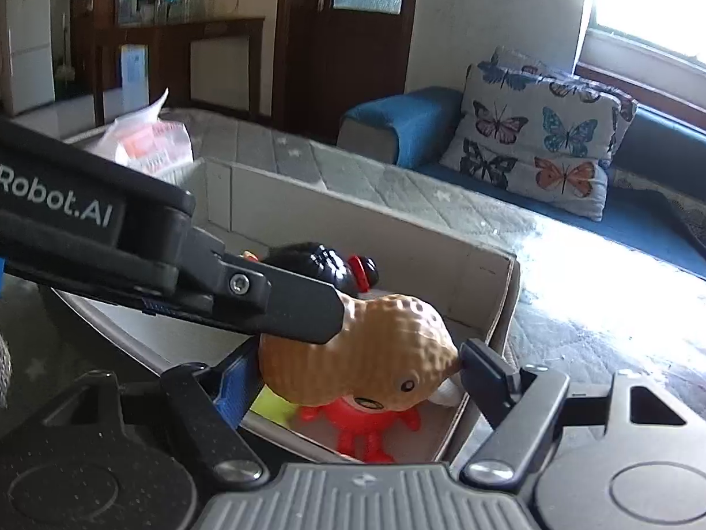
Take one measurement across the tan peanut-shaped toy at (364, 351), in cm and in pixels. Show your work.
Physical span ≈ 6.0 cm
Opposite edges: (259, 347), (457, 355)
Span in the image = √((457 - 259)² + (355 - 347)²) = 198 px
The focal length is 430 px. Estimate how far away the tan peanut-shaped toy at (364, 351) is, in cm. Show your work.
Distance from the camera = focal length × physical span / span in the image = 430 × 6.0 / 198 = 13.0 cm
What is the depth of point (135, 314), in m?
0.272
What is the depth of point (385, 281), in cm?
32.2
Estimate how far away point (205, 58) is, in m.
2.455
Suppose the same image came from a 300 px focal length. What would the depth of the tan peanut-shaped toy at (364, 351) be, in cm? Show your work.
Distance from the camera = focal length × physical span / span in the image = 300 × 6.0 / 198 = 9.1 cm
